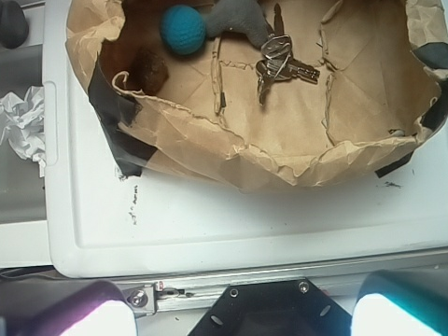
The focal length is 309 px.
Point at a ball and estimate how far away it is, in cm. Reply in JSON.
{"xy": [182, 31], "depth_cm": 25.5}
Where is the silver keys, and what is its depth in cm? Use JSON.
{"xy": [278, 64], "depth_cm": 28.4}
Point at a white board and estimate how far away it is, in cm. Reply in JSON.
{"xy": [257, 228], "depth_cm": 27.9}
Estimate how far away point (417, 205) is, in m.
0.28
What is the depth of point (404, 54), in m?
0.27
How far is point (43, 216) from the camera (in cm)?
30.6
